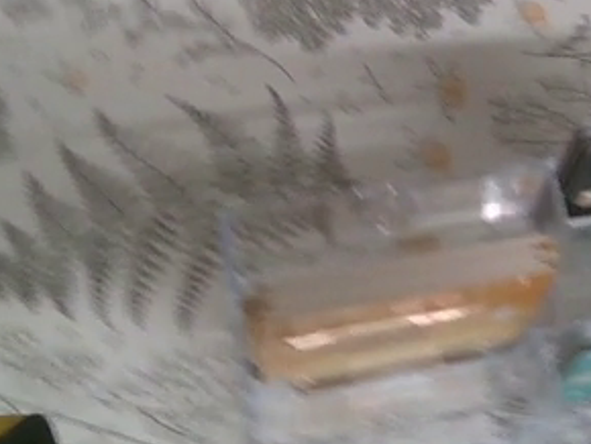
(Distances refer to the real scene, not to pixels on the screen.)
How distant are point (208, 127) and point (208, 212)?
39mm

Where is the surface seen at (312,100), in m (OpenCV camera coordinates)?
(0.008, -0.054, 0.349)

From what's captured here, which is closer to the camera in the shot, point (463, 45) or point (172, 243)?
point (172, 243)

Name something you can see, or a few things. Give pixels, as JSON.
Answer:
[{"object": "clear hard-walled box", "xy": [528, 282]}]

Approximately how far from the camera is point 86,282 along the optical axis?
0.32 metres

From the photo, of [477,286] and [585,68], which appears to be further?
[585,68]

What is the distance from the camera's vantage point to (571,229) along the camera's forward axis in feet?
0.79

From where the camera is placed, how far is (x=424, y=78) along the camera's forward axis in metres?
0.35

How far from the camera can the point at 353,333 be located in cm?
21.7

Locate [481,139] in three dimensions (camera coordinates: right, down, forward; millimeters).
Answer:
(83, -37, 345)

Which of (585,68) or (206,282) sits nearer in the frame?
(206,282)

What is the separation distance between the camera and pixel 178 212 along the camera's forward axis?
328mm

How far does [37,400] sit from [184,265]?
7.0cm

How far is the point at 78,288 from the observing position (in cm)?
31.7

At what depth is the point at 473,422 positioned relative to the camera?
0.997ft

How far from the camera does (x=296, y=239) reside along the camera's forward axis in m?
0.33

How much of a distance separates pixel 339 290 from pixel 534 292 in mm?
58

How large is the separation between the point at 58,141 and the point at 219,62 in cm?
7.5
